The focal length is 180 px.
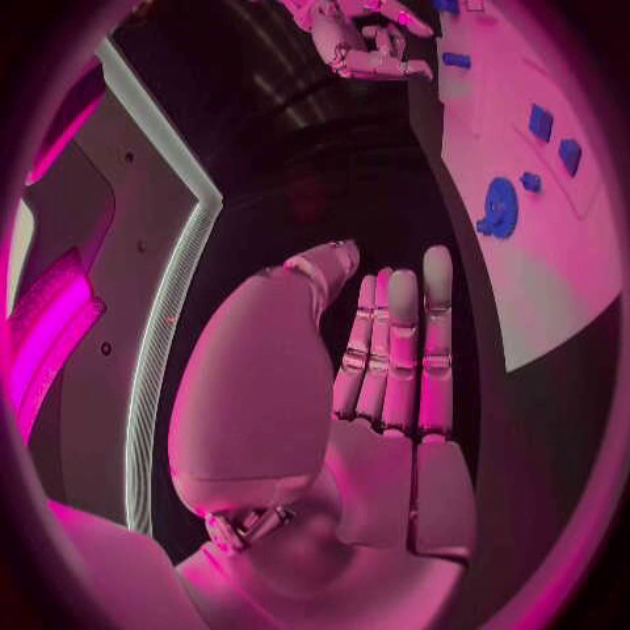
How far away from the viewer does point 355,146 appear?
38.49 inches

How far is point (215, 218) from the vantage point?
1.429 metres

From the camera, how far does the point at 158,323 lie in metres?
1.075

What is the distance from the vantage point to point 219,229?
1.326 meters

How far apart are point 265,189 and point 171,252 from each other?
0.882 m

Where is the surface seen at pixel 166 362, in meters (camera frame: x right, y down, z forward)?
(-1.254, 0.320, 1.140)

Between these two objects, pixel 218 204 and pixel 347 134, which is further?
pixel 218 204

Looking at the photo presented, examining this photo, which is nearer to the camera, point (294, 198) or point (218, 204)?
point (294, 198)

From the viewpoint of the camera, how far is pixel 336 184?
3.066 ft

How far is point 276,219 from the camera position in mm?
1042

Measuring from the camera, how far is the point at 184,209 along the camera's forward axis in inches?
46.55

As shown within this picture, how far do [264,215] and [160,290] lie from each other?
3.172 feet

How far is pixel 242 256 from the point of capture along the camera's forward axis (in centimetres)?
107.0

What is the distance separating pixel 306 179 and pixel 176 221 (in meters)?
1.120

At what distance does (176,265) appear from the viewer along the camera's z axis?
1.171m

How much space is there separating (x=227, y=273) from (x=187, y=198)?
2.701 feet

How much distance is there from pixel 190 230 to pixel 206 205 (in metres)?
0.264

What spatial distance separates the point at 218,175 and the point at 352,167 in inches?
53.82

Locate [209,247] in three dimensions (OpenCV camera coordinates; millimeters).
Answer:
(-912, -461, 1306)

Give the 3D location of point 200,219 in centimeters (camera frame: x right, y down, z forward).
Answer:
(-104.6, -68.5, 130.5)
